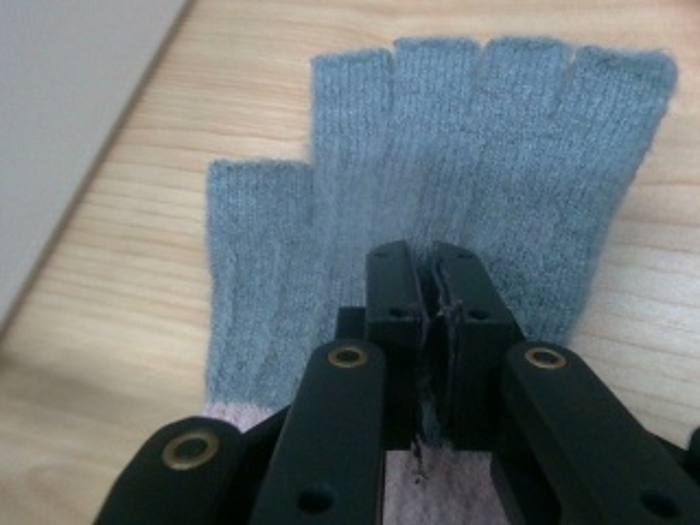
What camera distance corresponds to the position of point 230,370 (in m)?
0.106

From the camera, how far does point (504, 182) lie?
3.81 inches

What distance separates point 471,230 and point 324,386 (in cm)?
5.0

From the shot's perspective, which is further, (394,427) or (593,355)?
(593,355)

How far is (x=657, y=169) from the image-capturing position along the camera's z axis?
0.137 m

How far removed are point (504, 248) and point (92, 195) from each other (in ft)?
0.528

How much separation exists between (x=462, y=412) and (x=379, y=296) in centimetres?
2.3

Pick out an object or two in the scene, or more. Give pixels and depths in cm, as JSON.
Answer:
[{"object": "pink cuff", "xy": [447, 491], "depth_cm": 8.3}]

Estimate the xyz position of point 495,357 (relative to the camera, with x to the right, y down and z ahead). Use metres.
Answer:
(0.023, 0.015, 0.073)

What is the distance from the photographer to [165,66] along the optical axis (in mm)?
210

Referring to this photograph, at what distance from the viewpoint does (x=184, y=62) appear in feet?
0.683

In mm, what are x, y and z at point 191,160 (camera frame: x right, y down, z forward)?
(-60, -39, 183)

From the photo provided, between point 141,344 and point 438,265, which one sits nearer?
point 438,265

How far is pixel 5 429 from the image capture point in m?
0.154

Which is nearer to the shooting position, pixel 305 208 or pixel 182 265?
pixel 305 208

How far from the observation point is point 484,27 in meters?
0.177

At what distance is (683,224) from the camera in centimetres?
12.9
